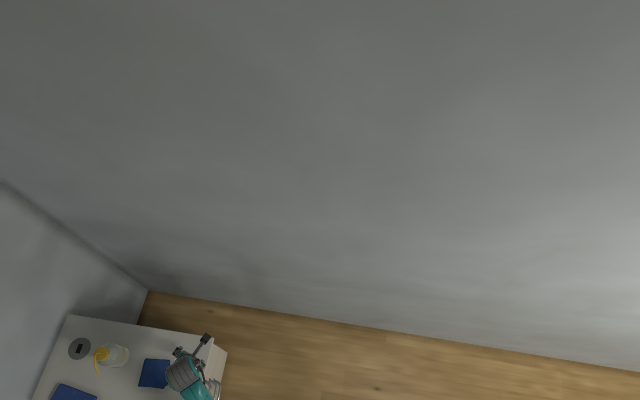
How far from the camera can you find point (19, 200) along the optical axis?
108.1cm

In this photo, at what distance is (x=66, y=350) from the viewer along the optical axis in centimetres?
136.2

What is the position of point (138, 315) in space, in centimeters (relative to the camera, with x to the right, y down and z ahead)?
(-101.5, 64.6, 211.0)

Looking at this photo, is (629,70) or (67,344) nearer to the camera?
(629,70)

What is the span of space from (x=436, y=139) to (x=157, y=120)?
464 millimetres

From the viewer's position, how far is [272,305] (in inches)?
80.89

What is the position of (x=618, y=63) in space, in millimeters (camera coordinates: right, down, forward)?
(332, -152, 420)

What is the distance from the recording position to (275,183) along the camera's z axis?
2.587 feet

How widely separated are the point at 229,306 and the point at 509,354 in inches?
66.55

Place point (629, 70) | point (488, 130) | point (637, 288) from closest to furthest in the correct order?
point (629, 70)
point (488, 130)
point (637, 288)

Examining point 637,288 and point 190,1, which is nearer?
point 190,1

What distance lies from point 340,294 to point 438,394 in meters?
1.04

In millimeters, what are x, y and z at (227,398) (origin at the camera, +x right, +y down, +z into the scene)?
(-489, 1050, 1997)

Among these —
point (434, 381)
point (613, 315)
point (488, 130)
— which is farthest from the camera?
point (434, 381)

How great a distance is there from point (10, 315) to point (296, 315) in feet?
4.55

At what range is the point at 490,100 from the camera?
0.50 metres

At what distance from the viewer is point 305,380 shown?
207.5 cm

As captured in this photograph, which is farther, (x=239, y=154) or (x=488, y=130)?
(x=239, y=154)

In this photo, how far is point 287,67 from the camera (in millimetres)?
495

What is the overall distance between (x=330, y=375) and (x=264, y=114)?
188.0 centimetres

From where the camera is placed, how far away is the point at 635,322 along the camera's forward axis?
52.63 inches

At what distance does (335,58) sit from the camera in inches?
18.51

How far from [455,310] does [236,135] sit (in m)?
1.28
